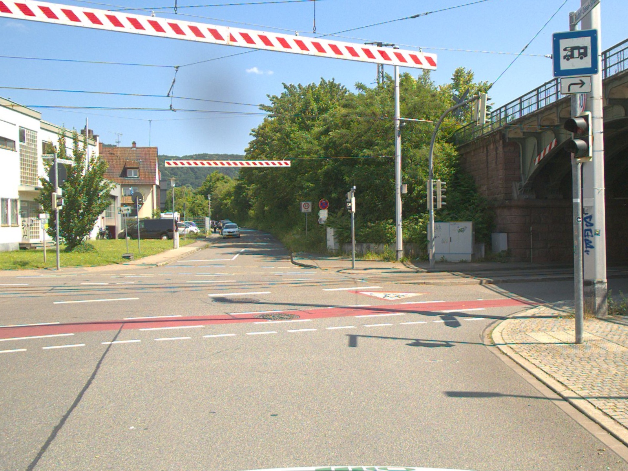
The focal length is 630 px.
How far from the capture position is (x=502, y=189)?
29.2 m

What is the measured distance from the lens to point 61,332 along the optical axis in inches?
383

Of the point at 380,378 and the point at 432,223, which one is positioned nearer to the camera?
the point at 380,378

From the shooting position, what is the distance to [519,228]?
2834cm

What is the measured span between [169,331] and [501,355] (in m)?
5.00

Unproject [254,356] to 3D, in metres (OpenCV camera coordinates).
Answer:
(-0.75, 1.46, 8.05)

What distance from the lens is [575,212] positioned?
2940 centimetres

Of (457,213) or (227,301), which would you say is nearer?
(227,301)

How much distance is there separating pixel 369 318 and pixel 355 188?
22.4m

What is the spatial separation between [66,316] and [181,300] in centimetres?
285

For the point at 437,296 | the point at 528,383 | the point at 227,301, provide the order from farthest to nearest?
the point at 437,296 → the point at 227,301 → the point at 528,383

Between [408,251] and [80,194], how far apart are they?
16.4m

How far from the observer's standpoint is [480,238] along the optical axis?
1140 inches

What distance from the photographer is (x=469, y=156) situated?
33788 millimetres

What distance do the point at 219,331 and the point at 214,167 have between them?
59.6ft

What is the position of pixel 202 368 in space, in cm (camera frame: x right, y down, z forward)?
(-129, 147, 736)

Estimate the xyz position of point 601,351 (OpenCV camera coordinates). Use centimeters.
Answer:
(371, 143, 809)

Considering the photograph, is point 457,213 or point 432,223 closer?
point 432,223

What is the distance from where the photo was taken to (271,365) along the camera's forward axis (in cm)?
743

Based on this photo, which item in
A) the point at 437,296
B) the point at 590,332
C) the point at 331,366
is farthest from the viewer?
the point at 437,296

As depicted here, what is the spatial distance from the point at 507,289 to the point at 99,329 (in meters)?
10.8

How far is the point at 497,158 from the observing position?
97.2 ft

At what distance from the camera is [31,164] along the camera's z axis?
39749 mm
